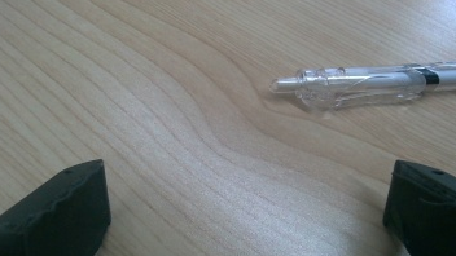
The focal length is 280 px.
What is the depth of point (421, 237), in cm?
7.2
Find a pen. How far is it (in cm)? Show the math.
Pixel: (333, 87)
Endpoints: (383, 66), (384, 102)
Size in pixels = √((384 − 383)² + (102 − 66)²) = 36 px
Physical size ≈ 1.5 cm
Depth = focal length × physical size / size in pixels = 280 × 1.5 / 36 = 11.7 cm
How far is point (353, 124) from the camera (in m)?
0.11
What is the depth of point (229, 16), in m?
0.14
